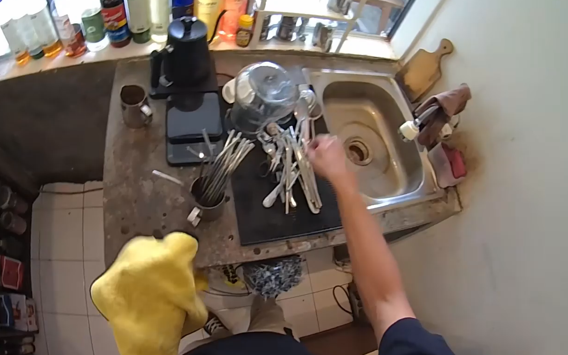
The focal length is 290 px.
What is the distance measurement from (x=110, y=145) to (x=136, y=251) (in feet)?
1.161

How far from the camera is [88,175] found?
124.0 centimetres

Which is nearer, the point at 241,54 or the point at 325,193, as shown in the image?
the point at 325,193

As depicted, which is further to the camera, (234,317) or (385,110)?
(234,317)

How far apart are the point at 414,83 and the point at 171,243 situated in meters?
0.908

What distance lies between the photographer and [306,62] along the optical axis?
0.880m

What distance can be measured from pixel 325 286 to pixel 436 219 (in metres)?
0.782

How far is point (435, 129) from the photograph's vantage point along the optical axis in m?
0.738

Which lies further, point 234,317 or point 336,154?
point 234,317

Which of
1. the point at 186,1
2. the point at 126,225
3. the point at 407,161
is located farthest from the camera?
the point at 407,161

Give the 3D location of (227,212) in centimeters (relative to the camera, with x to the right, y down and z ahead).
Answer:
(-12.6, 7.9, 62.8)

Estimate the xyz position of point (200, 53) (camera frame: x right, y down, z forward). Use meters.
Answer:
(-0.212, -0.323, 0.668)

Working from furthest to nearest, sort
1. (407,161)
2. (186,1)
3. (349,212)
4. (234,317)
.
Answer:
(234,317) > (407,161) > (186,1) > (349,212)

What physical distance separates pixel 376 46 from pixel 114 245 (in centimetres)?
108.0

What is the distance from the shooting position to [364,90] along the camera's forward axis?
37.41 inches

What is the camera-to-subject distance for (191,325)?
0.388 metres

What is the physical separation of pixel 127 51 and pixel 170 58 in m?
0.199

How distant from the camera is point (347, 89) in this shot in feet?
3.037

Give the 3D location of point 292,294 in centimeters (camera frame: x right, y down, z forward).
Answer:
(5.4, 60.9, 139.7)

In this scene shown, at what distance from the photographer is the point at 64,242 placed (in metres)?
1.118

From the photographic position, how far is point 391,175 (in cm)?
93.5

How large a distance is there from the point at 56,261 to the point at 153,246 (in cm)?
125.0

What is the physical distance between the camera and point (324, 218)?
2.232 ft
